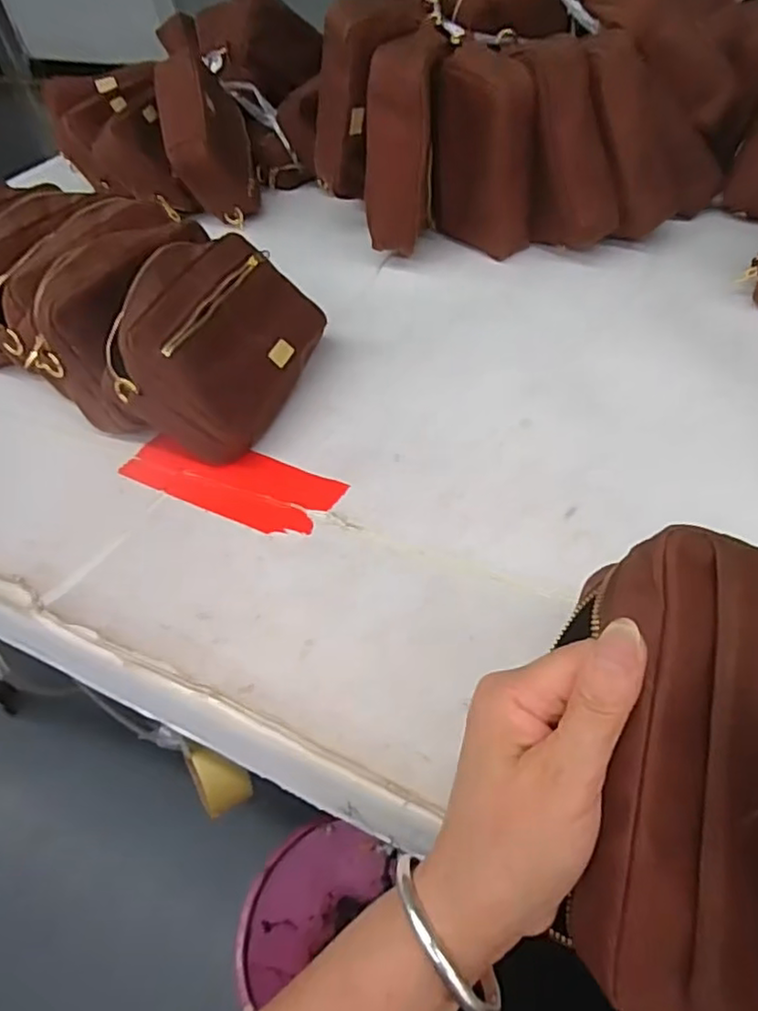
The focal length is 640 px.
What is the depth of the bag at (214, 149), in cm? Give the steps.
Endpoints: (184, 52), (226, 223)
Physical span ≈ 23.1 cm
Apparent span = sqrt((226 - 184)^2 + (223 - 52)^2) = 176 px
Distance = focal length * physical span / apparent span = 640 * 23.1 / 176 = 84.0 cm
